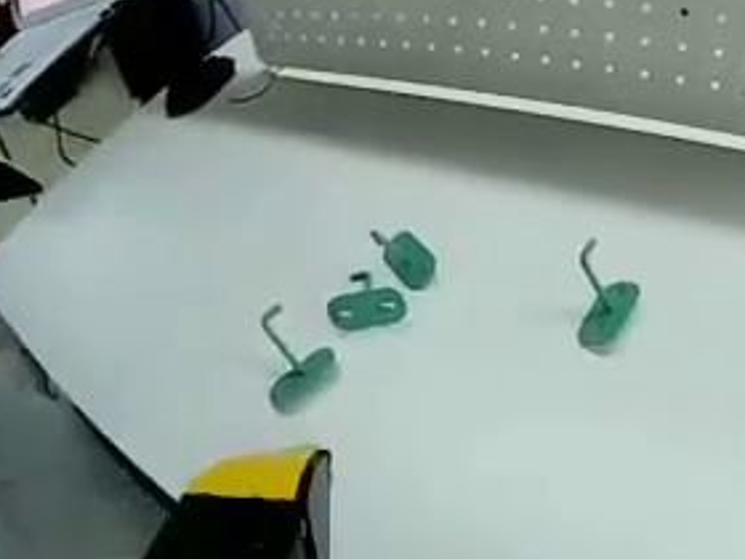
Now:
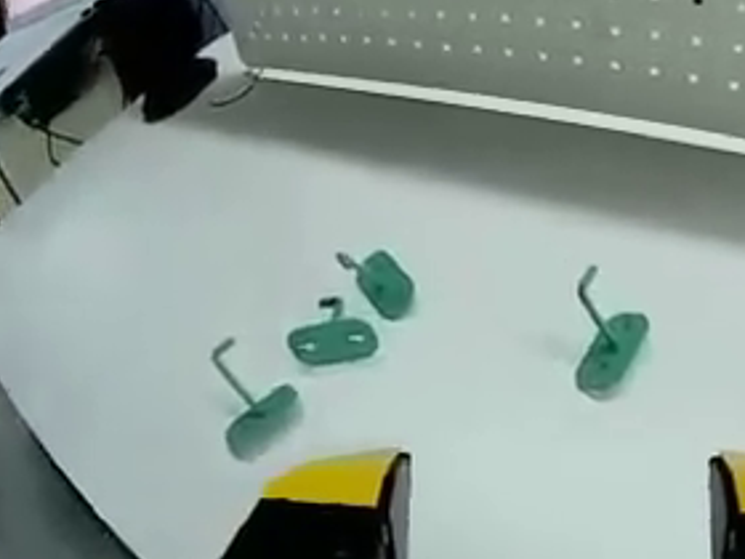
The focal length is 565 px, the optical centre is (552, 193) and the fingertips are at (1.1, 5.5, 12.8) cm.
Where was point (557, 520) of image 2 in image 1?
[566, 461]
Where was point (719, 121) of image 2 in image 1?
[702, 117]
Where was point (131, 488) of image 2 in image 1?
[174, 446]
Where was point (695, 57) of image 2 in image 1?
[681, 61]
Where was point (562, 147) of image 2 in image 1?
[561, 141]
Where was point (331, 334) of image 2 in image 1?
[365, 302]
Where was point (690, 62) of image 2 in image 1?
[676, 65]
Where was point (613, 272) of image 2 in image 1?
[609, 248]
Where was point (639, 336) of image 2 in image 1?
[632, 301]
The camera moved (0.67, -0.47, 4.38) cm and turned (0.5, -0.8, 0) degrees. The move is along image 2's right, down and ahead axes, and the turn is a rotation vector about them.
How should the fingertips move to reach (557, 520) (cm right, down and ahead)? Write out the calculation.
In image 1: (566, 461)
Lens distortion: too large to triangulate
Depth by eye ≈ 19.4 cm
Right of the camera ≈ 0.2 cm
Down from the camera ≈ 12.7 cm
Offset = (right, down, depth) - fingertips = (0.2, 12.7, 19.4) - (1.1, 5.5, 12.8) = (-0.9, 7.2, 6.6) cm
Between the fingers? no
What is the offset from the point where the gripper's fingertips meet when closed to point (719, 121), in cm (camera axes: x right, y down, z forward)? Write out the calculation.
In image 1: (702, 117)
Lens distortion: small
Corrected for the turn = (702, 117) rotated by (-0.5, 0.8, 0) degrees = (710, 122)
Disparity in x = 710 - 719 = -9 px, too small to triangulate
Depth by eye ≈ 35.4 cm
Right of the camera ≈ 10.8 cm
Down from the camera ≈ -4.7 cm
Offset = (right, down, depth) - fingertips = (10.8, -4.7, 35.4) - (1.1, 5.5, 12.8) = (9.7, -10.2, 22.6) cm
Between the fingers? no
